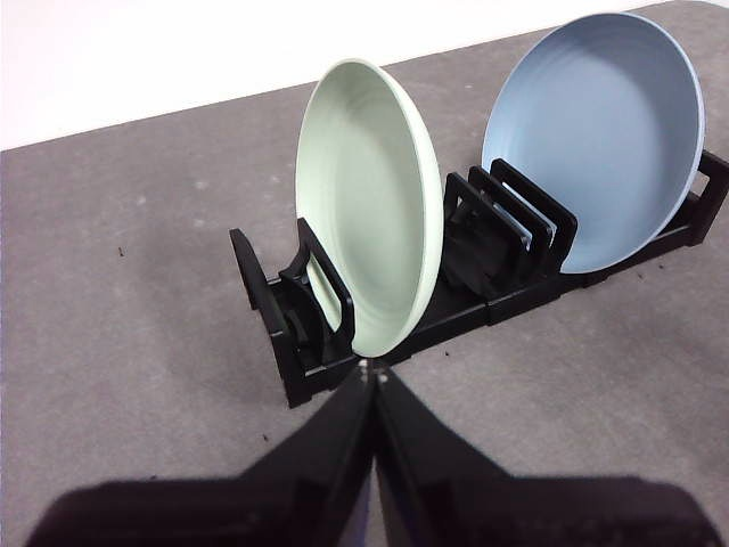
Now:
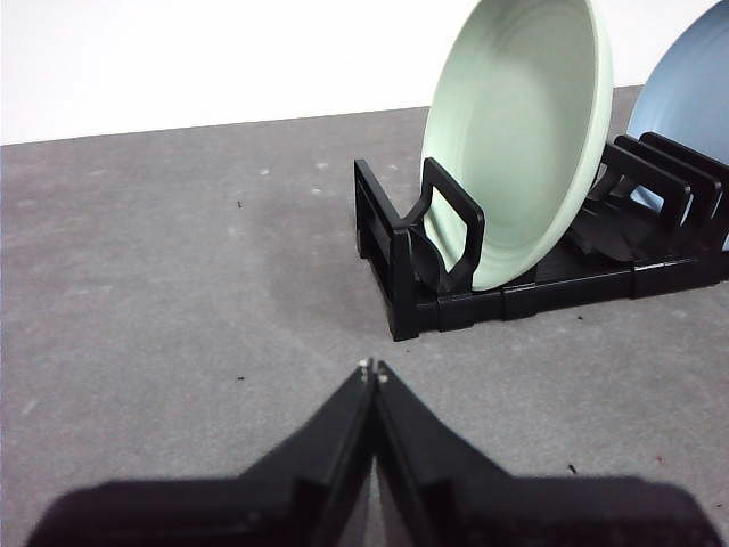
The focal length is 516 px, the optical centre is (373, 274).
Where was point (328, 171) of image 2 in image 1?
[209, 192]
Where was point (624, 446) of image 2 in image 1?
hidden
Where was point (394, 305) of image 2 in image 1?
[284, 383]
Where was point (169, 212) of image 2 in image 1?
[47, 273]
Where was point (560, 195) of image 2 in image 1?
[413, 285]
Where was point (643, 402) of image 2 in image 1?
[493, 440]
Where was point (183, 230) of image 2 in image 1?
[68, 297]
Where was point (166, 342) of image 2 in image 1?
[76, 447]
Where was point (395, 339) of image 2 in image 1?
[291, 405]
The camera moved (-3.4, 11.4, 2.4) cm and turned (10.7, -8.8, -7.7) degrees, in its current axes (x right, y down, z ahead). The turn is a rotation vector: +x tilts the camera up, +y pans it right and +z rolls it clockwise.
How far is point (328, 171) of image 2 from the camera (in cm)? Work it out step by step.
Same point in image 1: (209, 192)
Lens distortion: small
Without the rotation = (209, 192) rotated by (-10.7, 8.8, 7.7) degrees = (300, 275)
Shift in y = 275 - 171 = 104 px
Pixels from centre = 275 - 274 = 1 px
Depth = (focal length * move down - pixels from centre * move ahead) / shift = (516 * 11.4 - 1 * 2.4) / 104 = (5882.4 - 2.4) / 104 = 5880 / 104 = 56.5 cm
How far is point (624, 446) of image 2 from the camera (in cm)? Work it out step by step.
Same point in image 1: hidden, so can't triangulate
Depth by eye ≈ 25.3 cm
